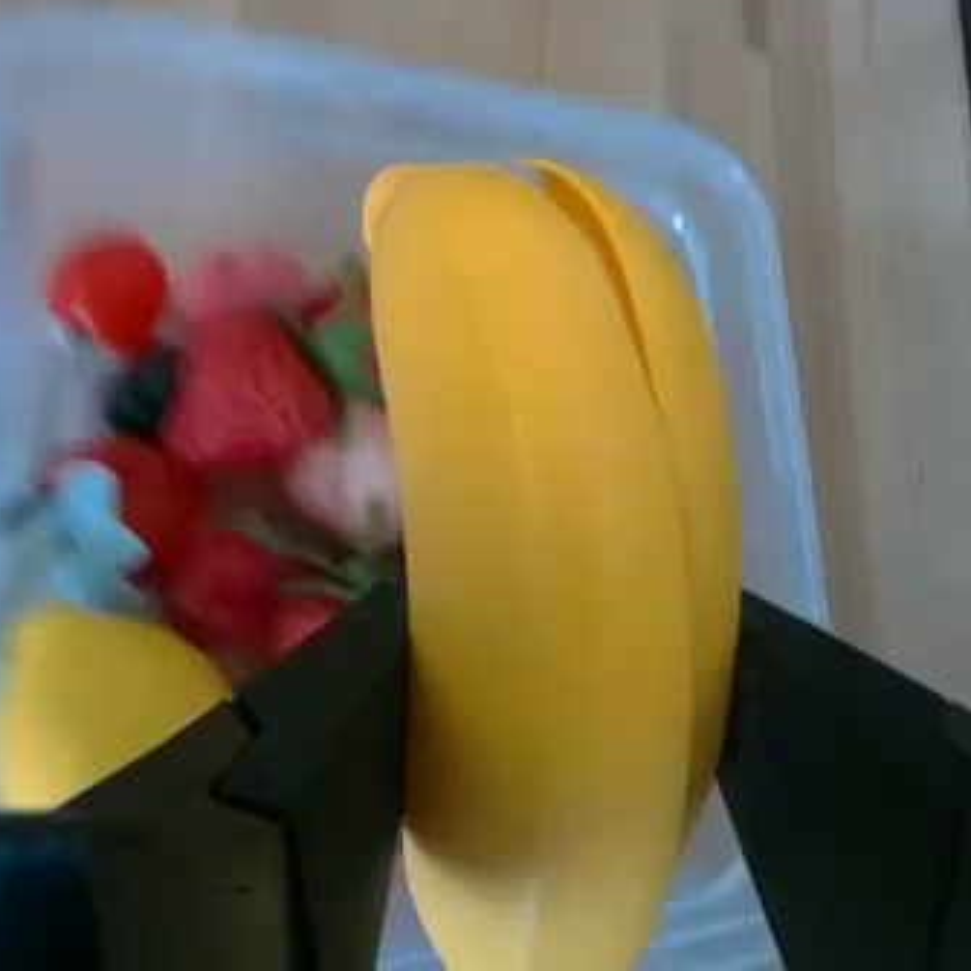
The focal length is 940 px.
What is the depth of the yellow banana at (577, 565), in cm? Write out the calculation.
Actual span: about 2.5 cm
Edge pixels: (408, 576), (686, 558)
Span in the image = sqrt((686 - 408)^2 + (576 - 558)^2) = 279 px
Distance from the camera = focal length * actual span / span in the image = 940 * 2.5 / 279 = 8.4 cm
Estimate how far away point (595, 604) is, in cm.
7.7
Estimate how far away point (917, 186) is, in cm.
34.8
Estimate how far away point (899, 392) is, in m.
0.319
